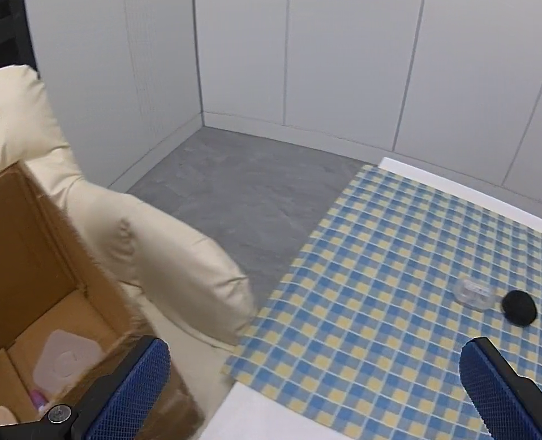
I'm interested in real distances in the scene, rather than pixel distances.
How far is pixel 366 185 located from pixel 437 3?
819mm

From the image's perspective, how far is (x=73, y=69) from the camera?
88.0 centimetres

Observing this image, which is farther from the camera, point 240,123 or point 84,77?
point 240,123

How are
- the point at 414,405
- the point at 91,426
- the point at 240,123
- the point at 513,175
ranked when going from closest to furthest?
the point at 91,426
the point at 414,405
the point at 513,175
the point at 240,123

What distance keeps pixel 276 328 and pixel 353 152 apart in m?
1.16

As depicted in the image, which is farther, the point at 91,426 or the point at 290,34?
the point at 290,34

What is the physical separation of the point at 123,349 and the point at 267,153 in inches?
52.20

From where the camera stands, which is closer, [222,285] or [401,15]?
[222,285]

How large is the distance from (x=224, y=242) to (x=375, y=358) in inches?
31.87

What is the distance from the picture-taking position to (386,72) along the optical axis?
111.7cm

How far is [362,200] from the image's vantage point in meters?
0.52

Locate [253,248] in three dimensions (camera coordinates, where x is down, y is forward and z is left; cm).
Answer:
(8.9, 107.4, 5.4)

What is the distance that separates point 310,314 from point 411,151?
1.10m

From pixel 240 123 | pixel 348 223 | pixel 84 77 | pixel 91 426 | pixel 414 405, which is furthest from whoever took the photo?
pixel 240 123

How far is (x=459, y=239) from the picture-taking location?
1.477 feet

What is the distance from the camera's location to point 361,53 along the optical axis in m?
1.11

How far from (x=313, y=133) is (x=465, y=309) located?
45.70 inches

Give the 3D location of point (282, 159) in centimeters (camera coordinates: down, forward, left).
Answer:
(-24.9, 141.8, -4.3)

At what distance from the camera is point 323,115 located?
1350 millimetres

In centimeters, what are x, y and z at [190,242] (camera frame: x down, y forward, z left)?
(2.3, 36.2, 8.6)

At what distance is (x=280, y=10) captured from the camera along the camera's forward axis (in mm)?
1129

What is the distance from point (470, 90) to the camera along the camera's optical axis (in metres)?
1.00

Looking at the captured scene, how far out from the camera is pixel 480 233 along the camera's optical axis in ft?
1.51
